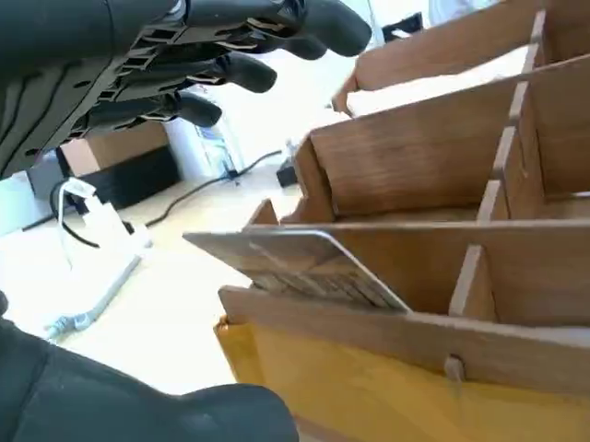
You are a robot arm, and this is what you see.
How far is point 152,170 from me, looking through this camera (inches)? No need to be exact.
Approx. 42 inches

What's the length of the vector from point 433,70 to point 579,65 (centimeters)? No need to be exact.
Approx. 10 centimeters

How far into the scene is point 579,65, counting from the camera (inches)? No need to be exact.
Approx. 7 inches

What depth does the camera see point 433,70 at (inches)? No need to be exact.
Approx. 10 inches

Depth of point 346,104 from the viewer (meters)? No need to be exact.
Approx. 0.28 meters

